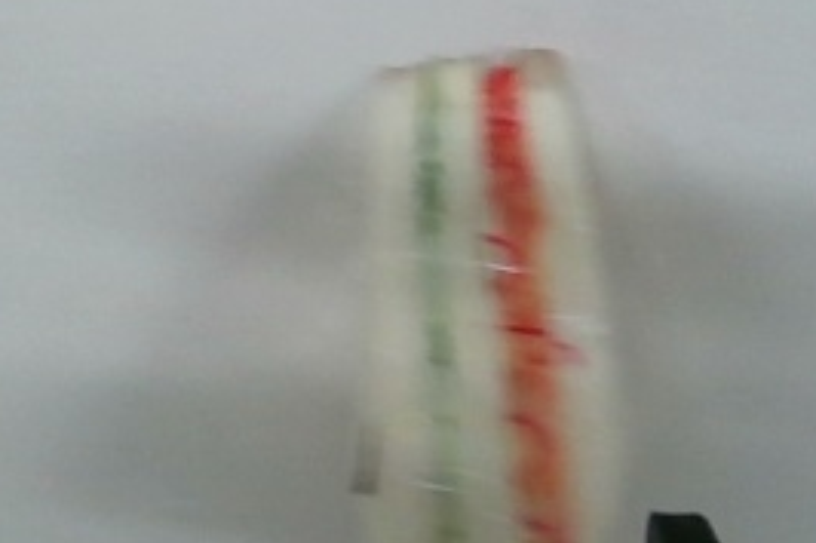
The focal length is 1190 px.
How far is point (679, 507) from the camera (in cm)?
34.0
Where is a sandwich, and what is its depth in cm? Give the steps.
Position in the image: (486, 351)
Endpoints: (363, 366), (615, 366)
Apparent span = 615 - 363 = 252 px
True span ~ 5.7 cm
Distance = focal length * true span / apparent span = 1190 * 5.7 / 252 = 26.9 cm
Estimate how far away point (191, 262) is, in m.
0.33
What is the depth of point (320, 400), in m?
0.34
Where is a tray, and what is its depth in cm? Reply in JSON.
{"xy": [78, 256], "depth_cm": 32.8}
